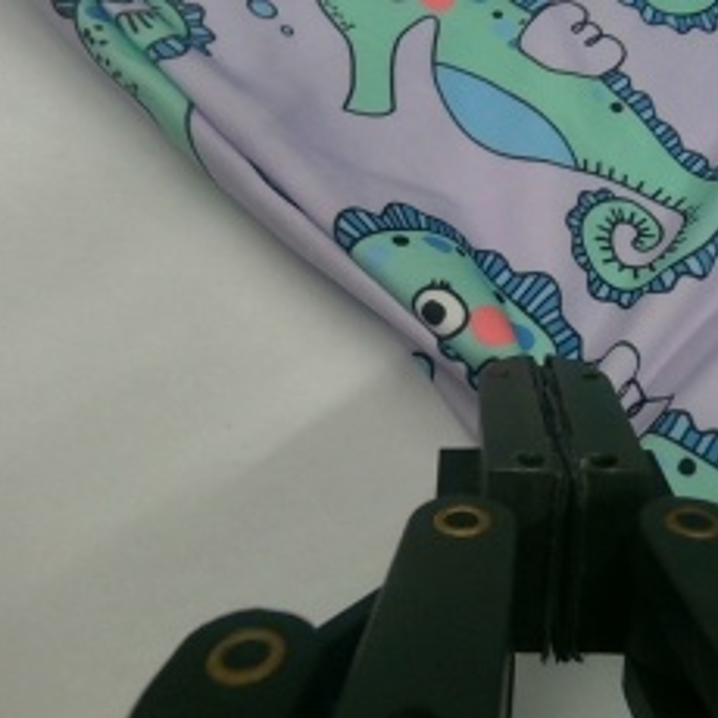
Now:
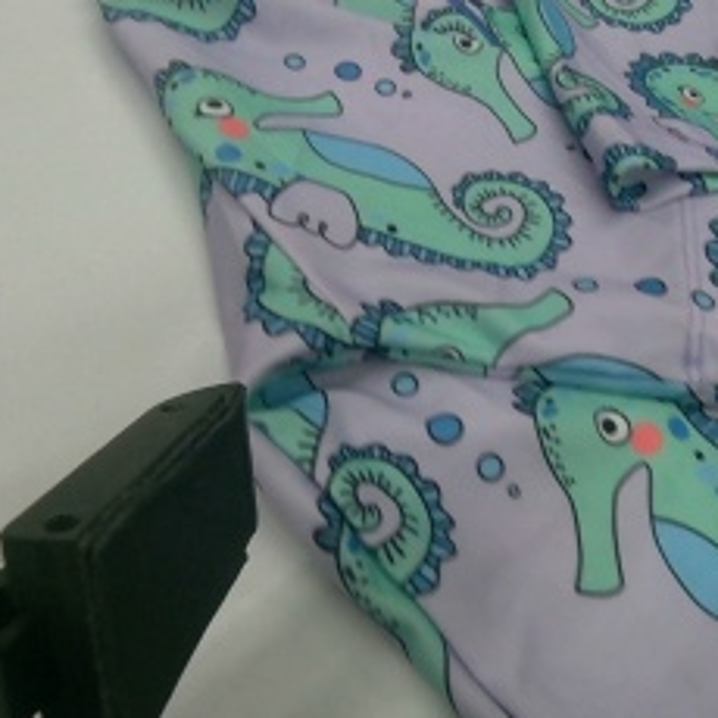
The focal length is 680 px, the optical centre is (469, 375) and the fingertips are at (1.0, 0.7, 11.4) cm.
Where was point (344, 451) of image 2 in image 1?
out of view
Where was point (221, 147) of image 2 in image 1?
out of view
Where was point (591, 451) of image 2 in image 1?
[376, 4]
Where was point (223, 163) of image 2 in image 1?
out of view
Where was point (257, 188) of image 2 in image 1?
out of view
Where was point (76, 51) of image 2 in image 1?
out of view
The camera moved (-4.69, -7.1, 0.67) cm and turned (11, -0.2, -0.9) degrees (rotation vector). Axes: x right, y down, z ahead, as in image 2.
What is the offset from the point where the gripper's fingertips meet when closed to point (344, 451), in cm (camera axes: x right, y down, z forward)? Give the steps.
Same point in image 1: out of view, so can't triangulate
Depth ~ 14.1 cm
Right of the camera = (x - centre x) * depth / focal length = (344 - 469) * 14.1 / 680 = -2.6 cm
Down from the camera = (y - centre y) * depth / focal length = (451 - 375) * 14.1 / 680 = 1.6 cm
Offset = (right, down, depth) - fingertips = (-2.6, 1.6, 14.1) - (1.0, 0.7, 11.4) = (-3.6, 0.9, 2.7) cm
If I closed now, would that point be between the fingertips? no
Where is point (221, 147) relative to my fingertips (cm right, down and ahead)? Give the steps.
Same point in image 1: out of view, so can't triangulate
Depth ~ 17.2 cm
Right of the camera = (x - centre x) * depth / focal length = (221 - 469) * 17.2 / 680 = -6.3 cm
Down from the camera = (y - centre y) * depth / focal length = (147 - 375) * 17.2 / 680 = -5.8 cm
Offset = (right, down, depth) - fingertips = (-6.3, -5.8, 17.2) - (1.0, 0.7, 11.4) = (-7.3, -6.5, 5.8) cm
If I closed now, would that point be between the fingertips? no
